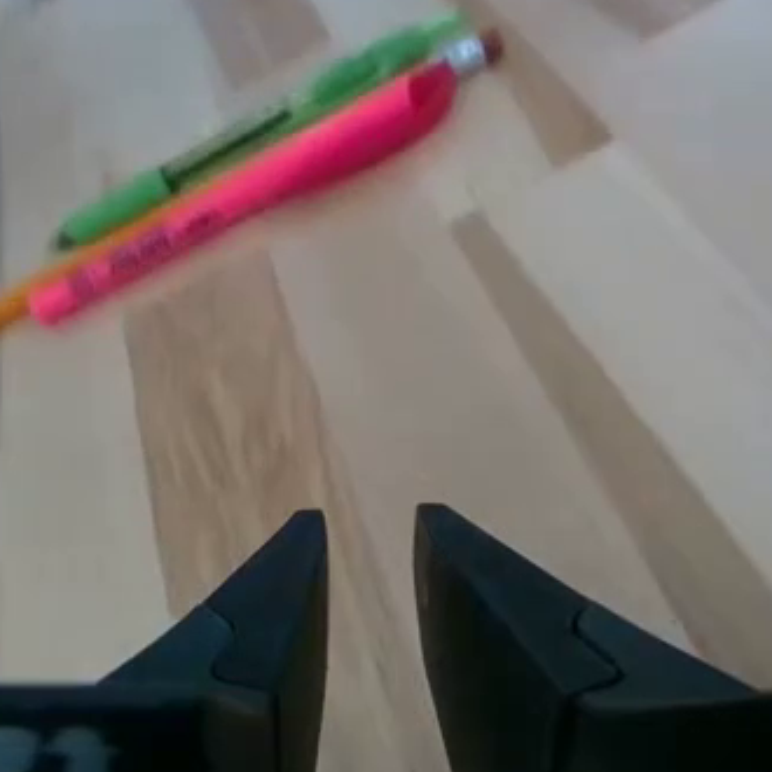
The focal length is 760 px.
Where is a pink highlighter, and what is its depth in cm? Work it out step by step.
Location: (391, 115)
Endpoints: (37, 318), (499, 55)
Size in the image = sqrt((499 - 37)^2 + (318 - 55)^2) = 532 px
True size: about 15.2 cm
Distance = focal length * true size / size in the image = 760 * 15.2 / 532 = 21.7 cm
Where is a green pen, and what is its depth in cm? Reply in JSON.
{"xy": [366, 69], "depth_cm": 21.6}
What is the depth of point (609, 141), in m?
0.179
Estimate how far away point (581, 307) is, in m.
0.159
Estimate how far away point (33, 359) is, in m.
0.222
